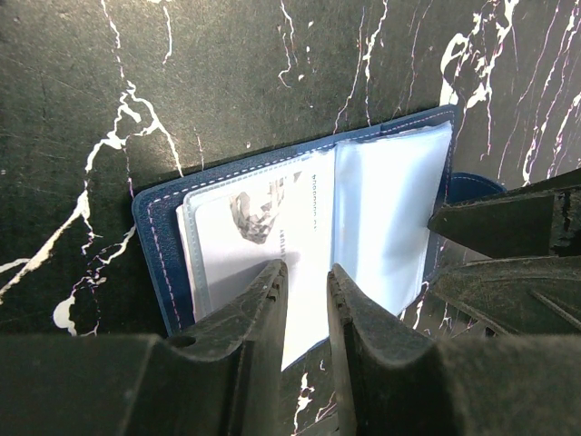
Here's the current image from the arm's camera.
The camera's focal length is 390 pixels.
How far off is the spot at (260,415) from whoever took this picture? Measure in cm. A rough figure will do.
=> 9 cm from the camera.
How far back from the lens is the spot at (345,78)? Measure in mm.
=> About 145 mm from the camera.
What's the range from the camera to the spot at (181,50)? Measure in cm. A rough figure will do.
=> About 11 cm from the camera.
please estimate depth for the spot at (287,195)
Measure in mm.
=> I'd say 143 mm.
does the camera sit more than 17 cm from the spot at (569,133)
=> Yes.
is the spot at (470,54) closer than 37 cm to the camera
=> Yes.
